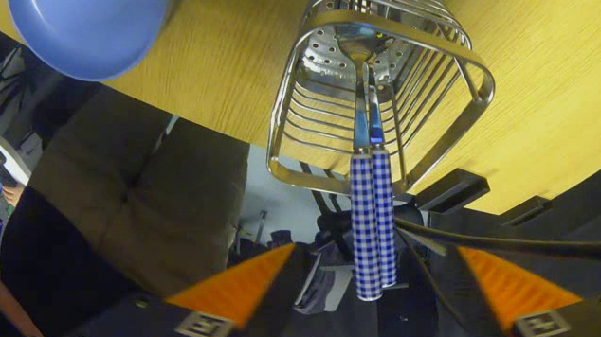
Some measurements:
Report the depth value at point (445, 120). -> 23.6 cm
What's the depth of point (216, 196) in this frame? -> 44.8 cm
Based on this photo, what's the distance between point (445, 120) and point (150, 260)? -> 36.8 cm
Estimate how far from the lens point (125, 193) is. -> 37.2 cm
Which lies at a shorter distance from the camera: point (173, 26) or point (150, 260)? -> point (173, 26)
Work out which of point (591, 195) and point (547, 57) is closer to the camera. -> point (547, 57)
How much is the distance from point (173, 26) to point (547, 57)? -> 28.5 cm
